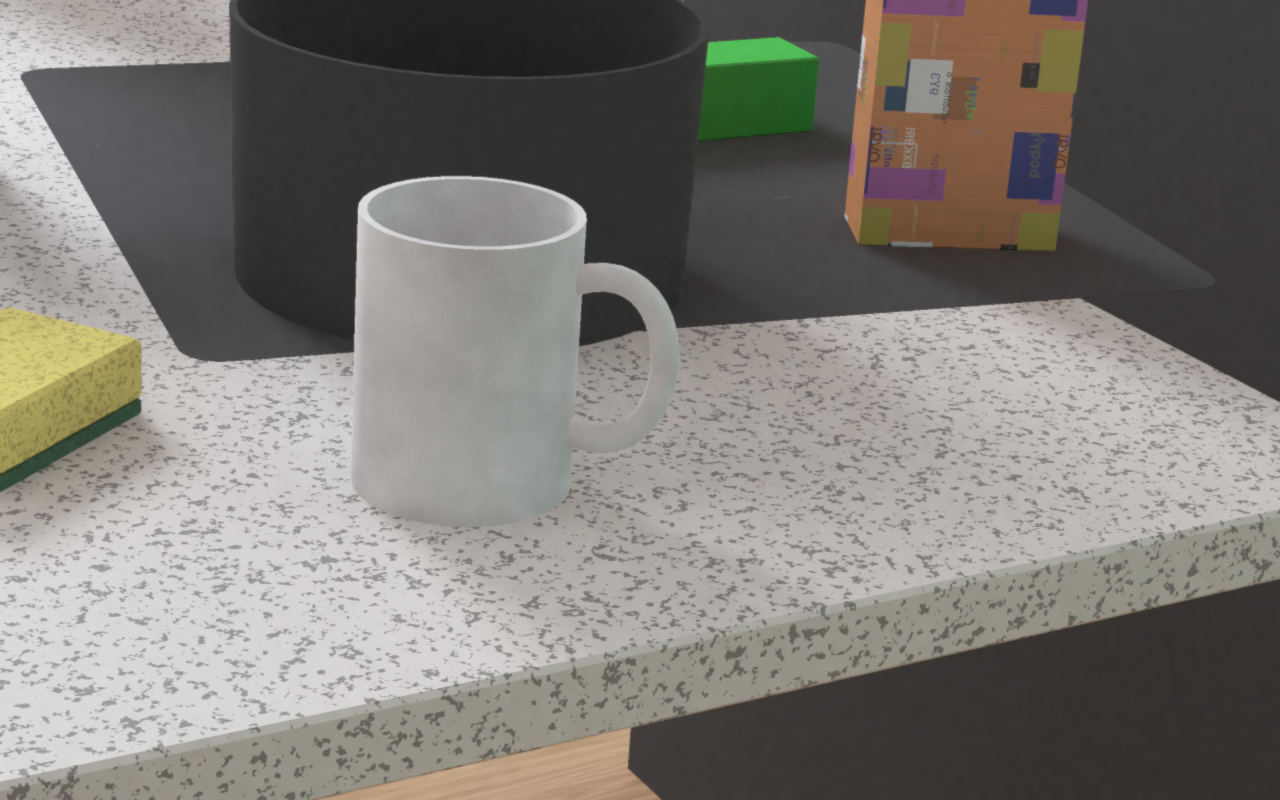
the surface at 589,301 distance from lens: 43 inches.
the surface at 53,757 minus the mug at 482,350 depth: -5 inches.
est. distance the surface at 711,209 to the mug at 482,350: 15 inches.
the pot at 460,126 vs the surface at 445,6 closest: The pot at 460,126.
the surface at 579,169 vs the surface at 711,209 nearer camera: The surface at 579,169.
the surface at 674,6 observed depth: 46 inches.
